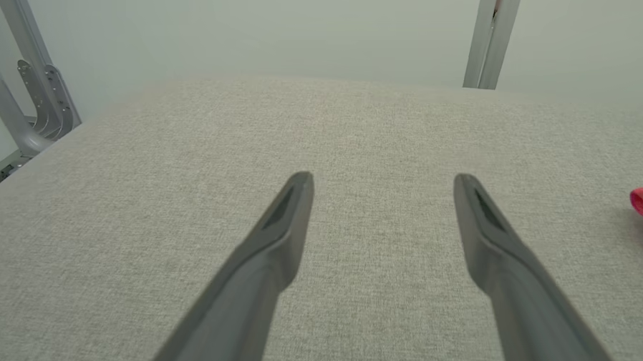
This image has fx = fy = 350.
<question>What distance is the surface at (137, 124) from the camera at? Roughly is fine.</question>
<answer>Around 39 cm</answer>
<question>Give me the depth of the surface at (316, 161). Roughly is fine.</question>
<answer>Around 31 cm</answer>
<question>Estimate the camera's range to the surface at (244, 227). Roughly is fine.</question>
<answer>Around 25 cm</answer>
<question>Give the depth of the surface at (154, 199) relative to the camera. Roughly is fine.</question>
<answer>Around 28 cm</answer>
